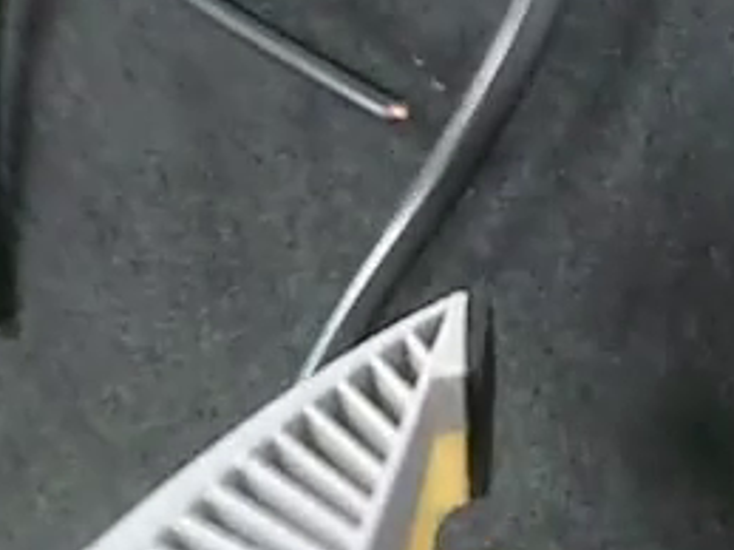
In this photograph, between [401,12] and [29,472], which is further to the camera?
[29,472]

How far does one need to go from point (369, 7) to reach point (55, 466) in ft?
0.225

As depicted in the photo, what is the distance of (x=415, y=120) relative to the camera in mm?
150

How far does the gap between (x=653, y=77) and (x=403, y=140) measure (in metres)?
0.030

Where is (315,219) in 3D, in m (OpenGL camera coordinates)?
(-0.006, 0.007, -0.155)

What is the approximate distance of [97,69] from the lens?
16.8cm

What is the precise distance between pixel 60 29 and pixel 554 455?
83mm

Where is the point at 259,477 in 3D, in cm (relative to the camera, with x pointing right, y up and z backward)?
(-0.8, -1.5, -10.2)

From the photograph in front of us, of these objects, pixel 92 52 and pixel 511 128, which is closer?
pixel 511 128

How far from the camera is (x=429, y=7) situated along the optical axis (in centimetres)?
15.0

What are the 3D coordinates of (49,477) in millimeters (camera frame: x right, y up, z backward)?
(-38, -24, -170)

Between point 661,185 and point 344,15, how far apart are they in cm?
4.4

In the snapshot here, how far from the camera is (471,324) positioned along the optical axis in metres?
0.120

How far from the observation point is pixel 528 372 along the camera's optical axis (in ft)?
0.473

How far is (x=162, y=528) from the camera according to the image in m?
0.098

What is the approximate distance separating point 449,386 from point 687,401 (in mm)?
36

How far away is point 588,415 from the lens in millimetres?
141

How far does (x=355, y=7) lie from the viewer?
0.503 ft

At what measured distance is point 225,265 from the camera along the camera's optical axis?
16.0 cm
